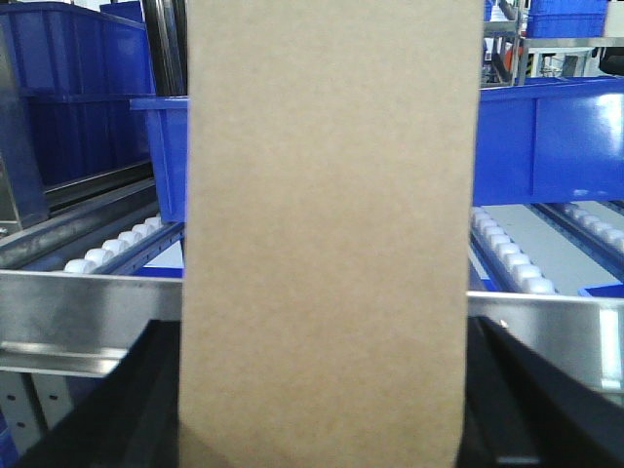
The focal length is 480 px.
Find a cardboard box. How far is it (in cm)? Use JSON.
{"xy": [331, 195], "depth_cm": 8.0}
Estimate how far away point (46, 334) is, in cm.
43.6
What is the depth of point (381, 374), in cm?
8.2
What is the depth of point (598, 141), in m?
0.685
